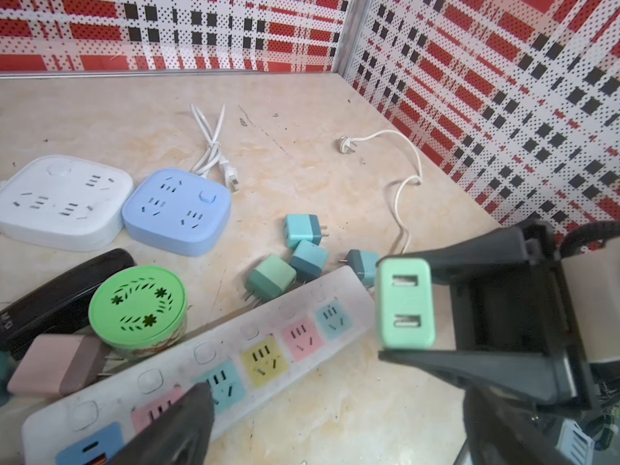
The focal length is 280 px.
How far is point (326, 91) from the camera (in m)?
0.691
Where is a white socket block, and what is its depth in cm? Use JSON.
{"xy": [56, 206], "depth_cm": 27.4}
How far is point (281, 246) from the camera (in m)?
0.376
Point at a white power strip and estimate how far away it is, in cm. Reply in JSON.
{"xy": [255, 354], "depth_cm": 25.9}
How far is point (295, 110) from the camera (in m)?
0.587
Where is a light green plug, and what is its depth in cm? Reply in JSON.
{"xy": [404, 293], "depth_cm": 13.1}
